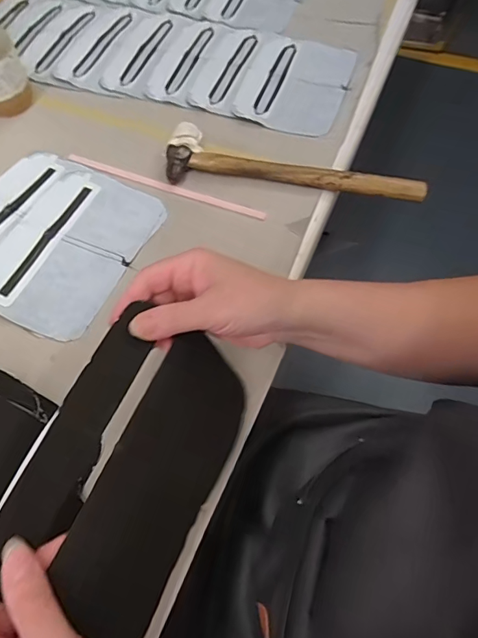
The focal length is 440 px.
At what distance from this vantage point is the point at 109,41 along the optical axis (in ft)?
2.021

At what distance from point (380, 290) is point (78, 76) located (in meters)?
0.510

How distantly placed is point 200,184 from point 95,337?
21.3 cm

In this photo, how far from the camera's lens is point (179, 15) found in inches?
25.96

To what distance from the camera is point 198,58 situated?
60.4cm

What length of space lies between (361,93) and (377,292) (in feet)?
1.162

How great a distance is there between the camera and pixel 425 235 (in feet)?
5.901

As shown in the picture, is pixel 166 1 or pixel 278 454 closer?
pixel 278 454

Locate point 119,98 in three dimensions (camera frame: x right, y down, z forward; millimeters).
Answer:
(-163, -296, 564)

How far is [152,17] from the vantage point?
65.3cm

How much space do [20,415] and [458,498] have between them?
0.967 feet

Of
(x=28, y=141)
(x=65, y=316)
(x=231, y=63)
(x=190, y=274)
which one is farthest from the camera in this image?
(x=231, y=63)

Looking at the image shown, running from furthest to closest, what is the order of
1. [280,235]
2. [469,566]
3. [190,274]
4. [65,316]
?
[280,235] → [65,316] → [190,274] → [469,566]

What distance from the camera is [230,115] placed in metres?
0.552

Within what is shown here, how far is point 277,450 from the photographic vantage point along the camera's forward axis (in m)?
0.559

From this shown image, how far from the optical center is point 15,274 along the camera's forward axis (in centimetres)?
42.6

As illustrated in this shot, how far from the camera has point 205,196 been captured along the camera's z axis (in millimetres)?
489

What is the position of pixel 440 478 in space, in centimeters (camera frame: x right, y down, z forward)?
(12.1, 9.7, 29.6)

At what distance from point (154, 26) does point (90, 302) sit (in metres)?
0.480

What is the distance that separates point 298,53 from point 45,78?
0.354 meters

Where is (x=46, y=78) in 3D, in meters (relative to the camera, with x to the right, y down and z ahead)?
(-0.270, -0.335, 0.575)

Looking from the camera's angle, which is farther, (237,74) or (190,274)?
(237,74)

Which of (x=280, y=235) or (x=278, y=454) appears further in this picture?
(x=278, y=454)
